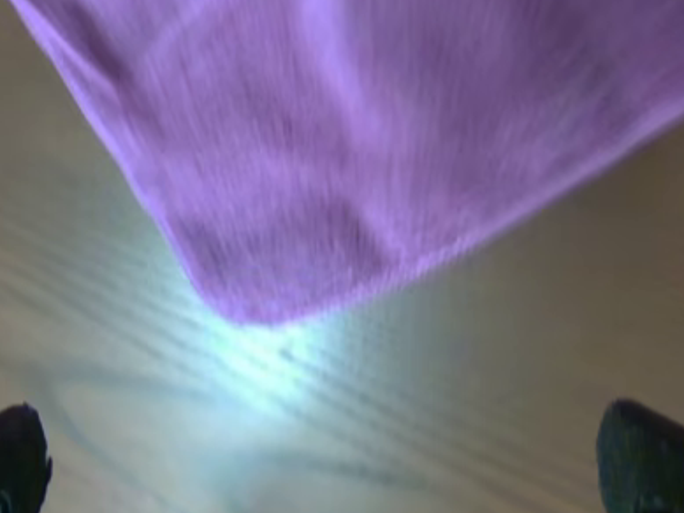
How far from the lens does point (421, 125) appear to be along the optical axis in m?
0.17

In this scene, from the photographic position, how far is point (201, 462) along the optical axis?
0.24 m

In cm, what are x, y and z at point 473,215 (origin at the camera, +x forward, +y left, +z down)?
(18.2, -4.1, -1.3)

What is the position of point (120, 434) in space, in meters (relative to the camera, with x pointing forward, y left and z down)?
(0.251, 0.099, 0.080)

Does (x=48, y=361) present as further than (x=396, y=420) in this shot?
Yes

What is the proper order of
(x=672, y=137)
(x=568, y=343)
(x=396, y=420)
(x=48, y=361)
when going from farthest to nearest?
(x=48, y=361)
(x=396, y=420)
(x=568, y=343)
(x=672, y=137)

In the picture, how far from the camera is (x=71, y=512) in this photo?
0.28 meters

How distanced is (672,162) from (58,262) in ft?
0.73

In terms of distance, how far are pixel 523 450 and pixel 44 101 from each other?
216 millimetres

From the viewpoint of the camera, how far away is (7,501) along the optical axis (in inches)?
3.33

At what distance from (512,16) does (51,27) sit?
0.15 meters

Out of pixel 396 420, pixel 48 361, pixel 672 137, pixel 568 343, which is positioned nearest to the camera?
pixel 672 137

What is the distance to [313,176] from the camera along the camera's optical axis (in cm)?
19.0

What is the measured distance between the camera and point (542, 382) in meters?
0.19

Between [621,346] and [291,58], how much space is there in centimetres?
13.7

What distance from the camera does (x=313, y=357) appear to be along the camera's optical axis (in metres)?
0.21

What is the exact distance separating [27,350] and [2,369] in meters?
0.02

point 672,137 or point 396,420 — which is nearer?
point 672,137

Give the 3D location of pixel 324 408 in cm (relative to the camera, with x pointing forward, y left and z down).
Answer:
(21.9, 0.7, 5.8)

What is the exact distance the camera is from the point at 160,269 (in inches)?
8.56

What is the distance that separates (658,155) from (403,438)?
0.418 feet

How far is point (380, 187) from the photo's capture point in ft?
0.60

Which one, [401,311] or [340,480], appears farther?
[340,480]
